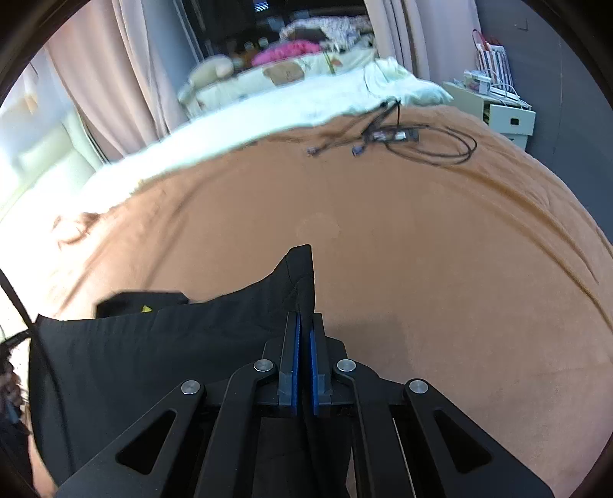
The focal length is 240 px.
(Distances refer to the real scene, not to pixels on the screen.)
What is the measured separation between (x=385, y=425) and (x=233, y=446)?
0.130ft

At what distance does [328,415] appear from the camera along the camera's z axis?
0.065 meters

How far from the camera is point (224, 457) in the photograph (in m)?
0.040

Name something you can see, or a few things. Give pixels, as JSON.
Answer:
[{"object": "yellow tag", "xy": [146, 308]}]

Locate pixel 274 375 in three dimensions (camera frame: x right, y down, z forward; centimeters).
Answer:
(-1.1, 4.1, 7.6)

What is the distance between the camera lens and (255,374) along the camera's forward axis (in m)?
0.074

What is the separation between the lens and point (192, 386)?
65mm

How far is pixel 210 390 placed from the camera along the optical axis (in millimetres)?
69

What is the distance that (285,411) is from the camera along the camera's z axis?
6.5 cm

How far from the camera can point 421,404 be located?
0.057m

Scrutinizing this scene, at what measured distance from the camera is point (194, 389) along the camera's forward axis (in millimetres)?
64

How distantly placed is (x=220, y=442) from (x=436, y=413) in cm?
6.2

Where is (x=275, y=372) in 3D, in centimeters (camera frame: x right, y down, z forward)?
(-1.1, 3.9, 7.7)
